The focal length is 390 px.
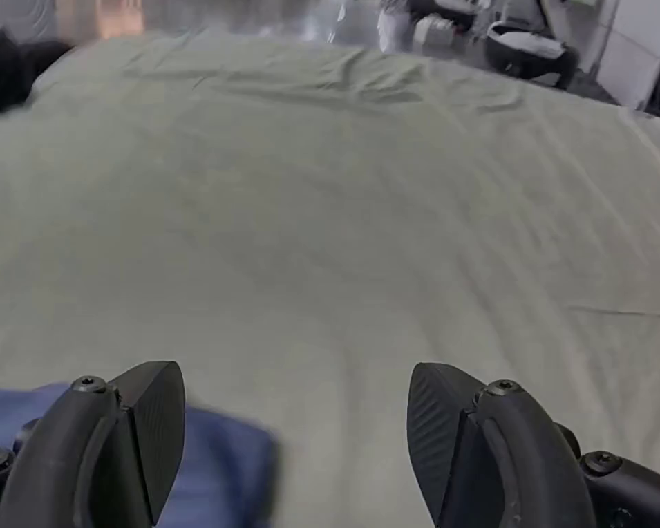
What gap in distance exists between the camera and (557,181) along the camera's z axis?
1.719 ft

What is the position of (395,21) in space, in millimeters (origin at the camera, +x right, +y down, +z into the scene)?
(699, -2367, 3352)

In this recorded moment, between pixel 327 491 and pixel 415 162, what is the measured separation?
15.79 inches

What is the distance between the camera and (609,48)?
237.4 cm

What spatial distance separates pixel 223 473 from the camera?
20.4 cm

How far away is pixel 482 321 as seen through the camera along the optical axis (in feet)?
1.076

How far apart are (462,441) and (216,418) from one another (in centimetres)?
18.6

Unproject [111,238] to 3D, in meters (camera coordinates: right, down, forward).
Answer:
(-0.203, -0.018, 0.331)

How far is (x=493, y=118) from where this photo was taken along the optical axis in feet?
2.136

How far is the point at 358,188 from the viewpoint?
0.436 meters

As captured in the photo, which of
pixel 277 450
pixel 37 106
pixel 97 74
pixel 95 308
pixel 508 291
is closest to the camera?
pixel 277 450

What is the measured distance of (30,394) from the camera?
21.6 centimetres

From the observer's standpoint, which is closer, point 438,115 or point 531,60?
point 438,115

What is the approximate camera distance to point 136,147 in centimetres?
43.6

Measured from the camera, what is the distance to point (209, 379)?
0.852 feet

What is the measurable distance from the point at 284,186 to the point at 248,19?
127.28 inches

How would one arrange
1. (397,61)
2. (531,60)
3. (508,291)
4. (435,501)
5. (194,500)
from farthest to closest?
(531,60), (397,61), (508,291), (194,500), (435,501)

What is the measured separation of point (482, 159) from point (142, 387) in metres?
0.545

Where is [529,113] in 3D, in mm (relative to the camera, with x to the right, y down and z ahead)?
(418, -292, 708)

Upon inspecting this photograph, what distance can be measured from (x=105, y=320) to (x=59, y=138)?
32.4 centimetres

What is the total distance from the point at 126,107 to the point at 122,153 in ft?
0.468

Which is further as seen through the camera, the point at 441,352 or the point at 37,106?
the point at 37,106

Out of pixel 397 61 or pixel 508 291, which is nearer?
pixel 508 291
